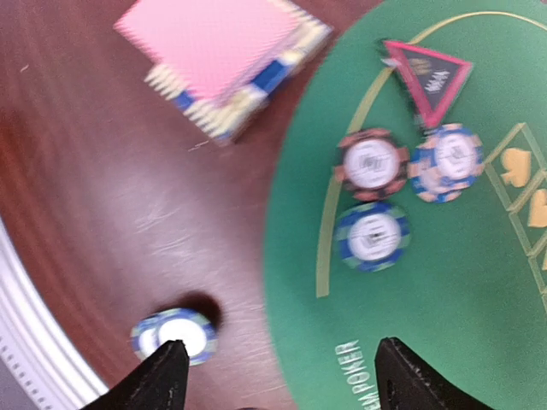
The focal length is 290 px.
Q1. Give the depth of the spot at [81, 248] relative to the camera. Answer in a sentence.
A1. I'd say 17.6 centimetres.

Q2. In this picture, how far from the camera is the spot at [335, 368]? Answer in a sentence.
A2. The depth is 17.2 centimetres.

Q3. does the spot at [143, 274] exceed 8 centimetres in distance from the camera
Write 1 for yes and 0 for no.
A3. 1

